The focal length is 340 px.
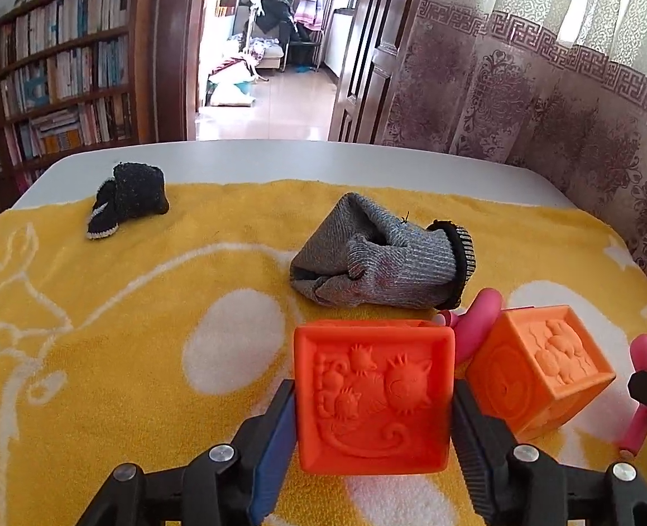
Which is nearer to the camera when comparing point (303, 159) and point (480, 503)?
point (480, 503)

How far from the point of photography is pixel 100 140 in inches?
47.51

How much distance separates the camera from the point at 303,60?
3.87 meters

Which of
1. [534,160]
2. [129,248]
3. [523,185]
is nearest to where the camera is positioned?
[129,248]

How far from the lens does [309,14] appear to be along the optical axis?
3.30 metres

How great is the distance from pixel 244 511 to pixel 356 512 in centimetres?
8.3

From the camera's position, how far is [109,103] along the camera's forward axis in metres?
1.12

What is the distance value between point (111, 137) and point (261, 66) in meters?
2.88

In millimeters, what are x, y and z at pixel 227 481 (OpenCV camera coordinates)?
(-25, 50, 67)

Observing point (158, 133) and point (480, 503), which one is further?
point (158, 133)

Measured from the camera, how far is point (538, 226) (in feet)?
1.06

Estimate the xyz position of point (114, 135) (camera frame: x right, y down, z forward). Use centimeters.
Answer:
(-91.8, -56.1, 121.2)

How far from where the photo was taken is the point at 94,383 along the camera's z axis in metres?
0.15

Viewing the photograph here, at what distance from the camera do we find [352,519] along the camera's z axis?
0.374ft

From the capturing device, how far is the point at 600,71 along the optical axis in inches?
12.31

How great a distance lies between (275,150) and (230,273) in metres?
0.23

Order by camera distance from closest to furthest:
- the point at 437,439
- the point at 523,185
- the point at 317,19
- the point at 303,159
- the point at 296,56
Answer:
1. the point at 437,439
2. the point at 303,159
3. the point at 523,185
4. the point at 317,19
5. the point at 296,56

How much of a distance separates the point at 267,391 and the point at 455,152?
511 millimetres

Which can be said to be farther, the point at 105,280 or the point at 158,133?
the point at 158,133

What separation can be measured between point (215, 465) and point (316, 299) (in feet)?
0.46

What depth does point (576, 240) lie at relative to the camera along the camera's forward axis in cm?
31.8

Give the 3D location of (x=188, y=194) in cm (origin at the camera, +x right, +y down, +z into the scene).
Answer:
(-12.6, -6.5, 29.8)

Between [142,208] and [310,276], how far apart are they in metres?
0.16
